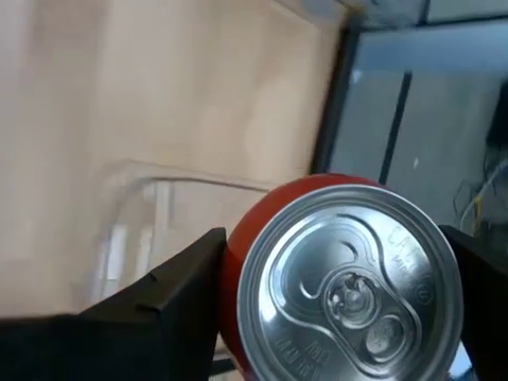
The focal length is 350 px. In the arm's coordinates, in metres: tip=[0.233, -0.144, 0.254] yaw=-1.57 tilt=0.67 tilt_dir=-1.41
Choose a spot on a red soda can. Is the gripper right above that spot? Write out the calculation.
Red soda can: pixel (340, 279)
Going straight down, the gripper lands at: (334, 249)
Error right in the image ≈ -0.019 m
Error up in the image ≈ 0.006 m (measured in the arm's xy plane; from this camera angle, the point appears below the landing spot)
Image right, in the arm's axes = (cos(yaw), sin(yaw)) = (cos(-1.57), sin(-1.57)) = (0.001, -1.000)
Image up, in the arm's axes = (-sin(yaw), cos(yaw)) = (1.000, 0.001)
Move = error right × image right + error up × image up = -0.019 × (0.001, -1.000) + 0.006 × (1.000, 0.001) = (0.006, 0.019) m
Target = tip + move = (0.233, -0.144) + (0.006, 0.019) = (0.239, -0.125) m
Distance to move = √(0.006² + 0.019²) = 0.01992 m
Lined up (within 0.02 m)? 0.01992 < 0.02, so yes
